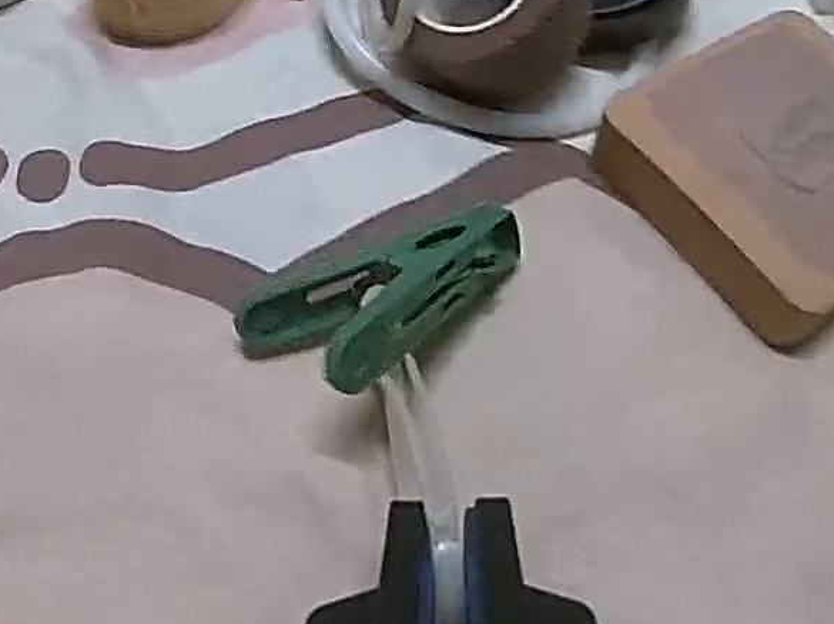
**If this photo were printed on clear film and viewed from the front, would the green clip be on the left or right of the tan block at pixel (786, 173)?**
left

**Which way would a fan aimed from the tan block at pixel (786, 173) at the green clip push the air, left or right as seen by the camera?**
left

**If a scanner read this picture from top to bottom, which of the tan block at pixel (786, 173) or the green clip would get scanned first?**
the tan block

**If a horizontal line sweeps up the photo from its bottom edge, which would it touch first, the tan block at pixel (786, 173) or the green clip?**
the green clip

